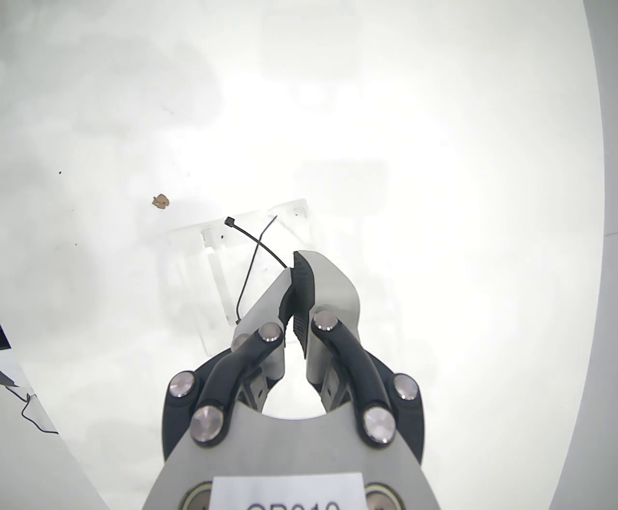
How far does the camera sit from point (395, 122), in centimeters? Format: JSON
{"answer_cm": 16.0}
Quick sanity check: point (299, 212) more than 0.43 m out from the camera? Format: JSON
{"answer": false}
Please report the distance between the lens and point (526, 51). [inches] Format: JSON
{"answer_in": 5.6}
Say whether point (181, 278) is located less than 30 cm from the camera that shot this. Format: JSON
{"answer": true}
